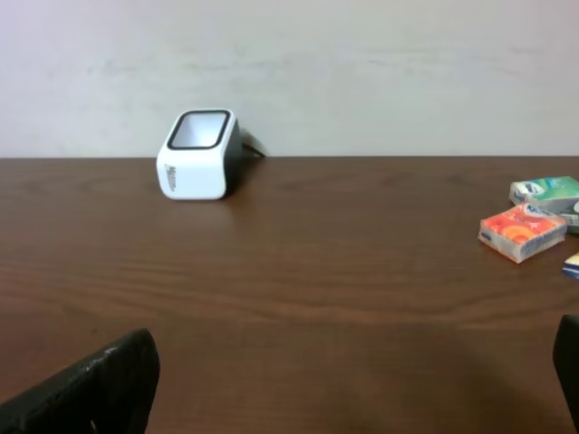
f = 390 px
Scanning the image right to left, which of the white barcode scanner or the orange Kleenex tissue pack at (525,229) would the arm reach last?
the white barcode scanner
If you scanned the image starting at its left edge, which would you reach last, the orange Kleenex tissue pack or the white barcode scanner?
the orange Kleenex tissue pack
